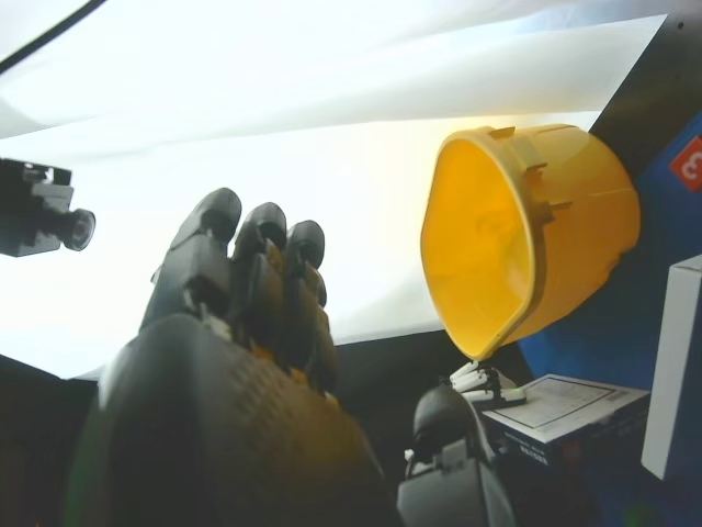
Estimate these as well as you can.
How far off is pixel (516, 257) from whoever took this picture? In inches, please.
Somewhere near 17.9 inches.

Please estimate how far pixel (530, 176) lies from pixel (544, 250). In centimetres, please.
Roughly 5.4 centimetres in a straight line.

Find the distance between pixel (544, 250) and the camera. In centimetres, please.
Its depth is about 26.5 centimetres.

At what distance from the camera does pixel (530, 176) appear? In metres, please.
Approximately 0.265 metres.

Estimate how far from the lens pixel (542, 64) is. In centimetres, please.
Close to 26.6 centimetres.

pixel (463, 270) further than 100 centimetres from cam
No

